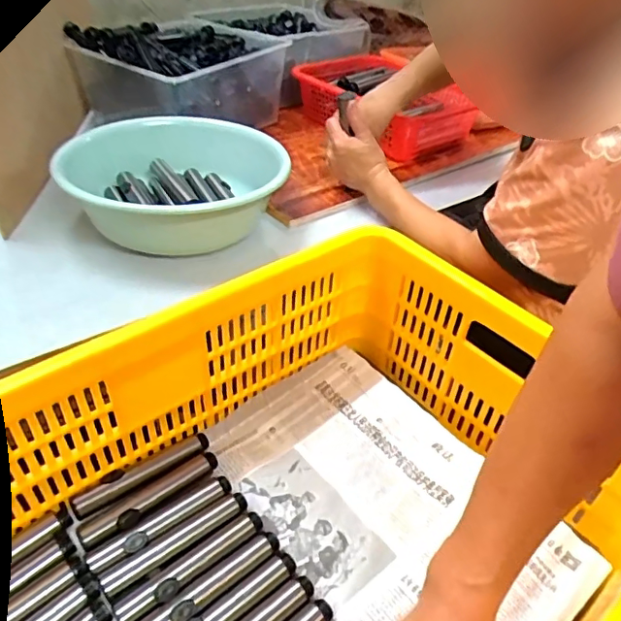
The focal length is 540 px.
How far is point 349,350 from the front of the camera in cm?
73.4

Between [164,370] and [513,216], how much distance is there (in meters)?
0.402

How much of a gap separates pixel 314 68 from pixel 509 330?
2.578 feet

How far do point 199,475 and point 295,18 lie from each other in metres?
1.125

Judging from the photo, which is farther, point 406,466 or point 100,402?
point 406,466

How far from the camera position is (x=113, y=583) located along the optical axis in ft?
1.597

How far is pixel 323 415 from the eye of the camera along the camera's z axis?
2.186ft

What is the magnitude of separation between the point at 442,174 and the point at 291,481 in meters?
0.622

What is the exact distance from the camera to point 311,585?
50.3 centimetres

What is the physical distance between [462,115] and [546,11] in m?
0.203

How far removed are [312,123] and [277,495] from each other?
0.757 meters

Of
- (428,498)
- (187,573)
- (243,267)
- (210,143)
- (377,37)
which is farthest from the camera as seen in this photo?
(377,37)

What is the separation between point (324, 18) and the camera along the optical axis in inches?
46.53

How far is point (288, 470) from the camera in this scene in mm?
605

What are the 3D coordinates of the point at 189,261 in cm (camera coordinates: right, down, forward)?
(-15.7, -6.4, 70.6)

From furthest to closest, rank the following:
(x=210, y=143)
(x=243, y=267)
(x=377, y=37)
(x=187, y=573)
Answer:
(x=377, y=37)
(x=210, y=143)
(x=243, y=267)
(x=187, y=573)

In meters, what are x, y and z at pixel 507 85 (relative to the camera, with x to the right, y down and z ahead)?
(0.356, -0.405, 0.981)

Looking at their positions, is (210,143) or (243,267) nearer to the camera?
(243,267)

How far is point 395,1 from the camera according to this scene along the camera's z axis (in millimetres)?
1522

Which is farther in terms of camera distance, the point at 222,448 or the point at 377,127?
the point at 377,127

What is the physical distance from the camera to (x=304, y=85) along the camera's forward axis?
105.2 cm

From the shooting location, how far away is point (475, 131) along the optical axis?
1.058 meters

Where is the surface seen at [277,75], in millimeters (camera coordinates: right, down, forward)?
(-64, -448, 1038)
